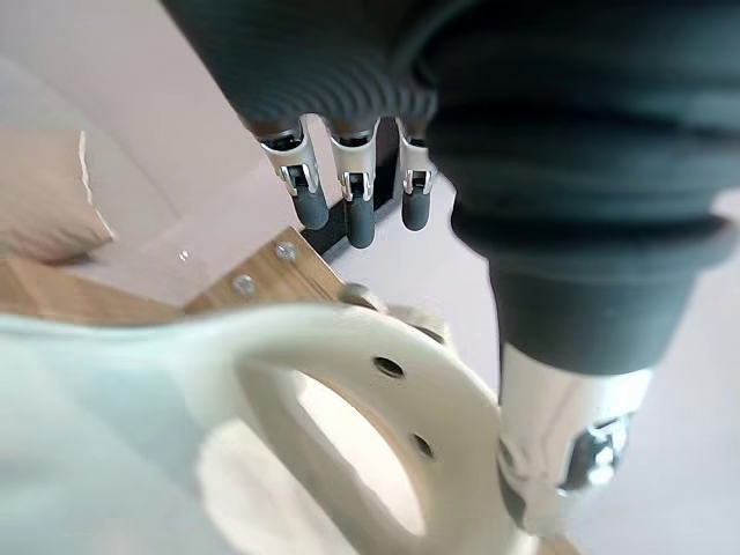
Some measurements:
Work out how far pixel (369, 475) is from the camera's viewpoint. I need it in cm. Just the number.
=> 12.3
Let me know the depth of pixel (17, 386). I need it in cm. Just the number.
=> 6.8
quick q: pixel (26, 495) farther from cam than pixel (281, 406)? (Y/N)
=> N
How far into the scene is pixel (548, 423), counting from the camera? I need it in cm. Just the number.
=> 7.2
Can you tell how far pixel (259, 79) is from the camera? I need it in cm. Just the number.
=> 7.0
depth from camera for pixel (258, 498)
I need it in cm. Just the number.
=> 8.4
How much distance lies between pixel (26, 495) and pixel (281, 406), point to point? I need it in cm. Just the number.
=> 5.1
